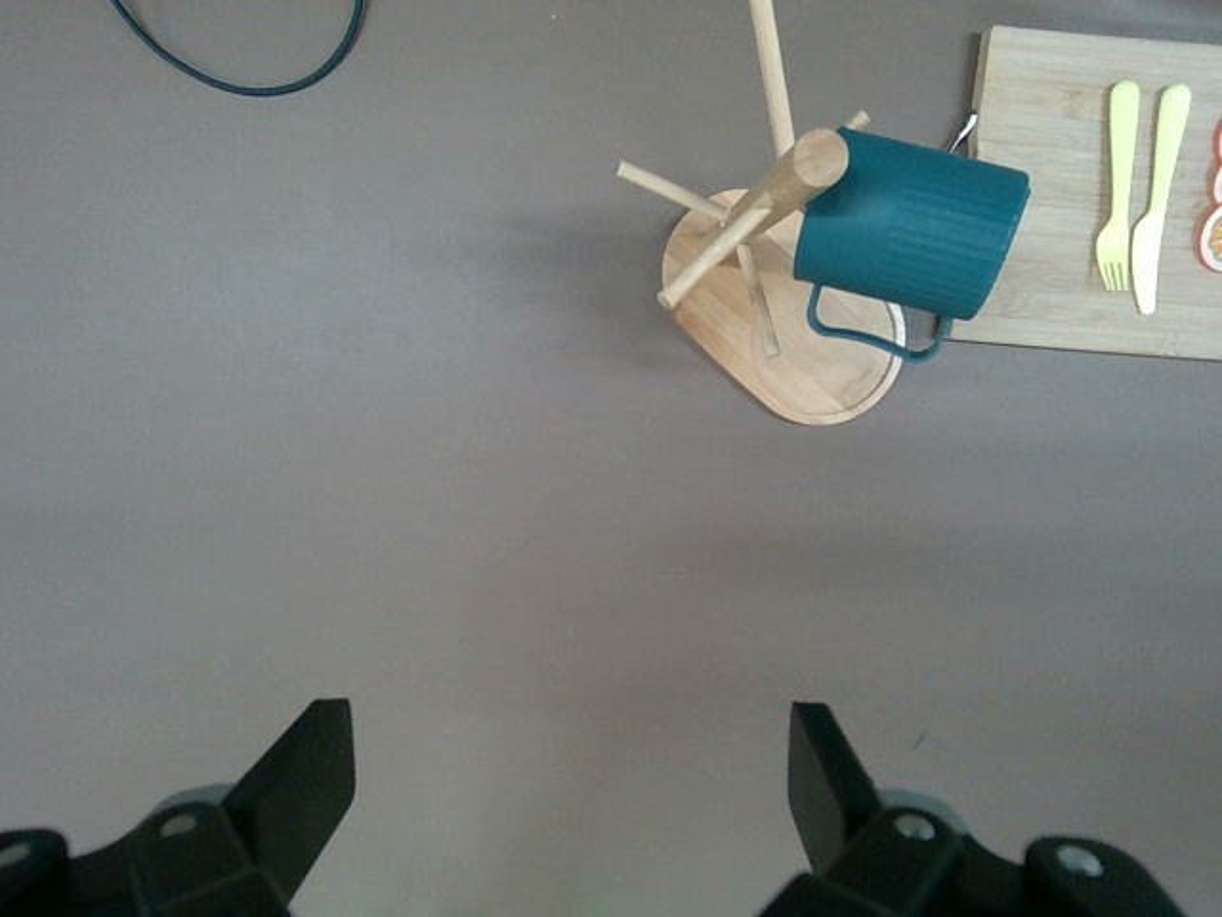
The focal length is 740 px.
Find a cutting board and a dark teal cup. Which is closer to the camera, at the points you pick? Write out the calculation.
Cutting board: pixel (1041, 81), depth ≈ 57.1 cm
Dark teal cup: pixel (913, 230), depth ≈ 34.7 cm
Depths: 34.7 < 57.1
Closer to the camera: dark teal cup
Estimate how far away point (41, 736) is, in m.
0.638
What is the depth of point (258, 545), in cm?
62.1
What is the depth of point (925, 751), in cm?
66.9
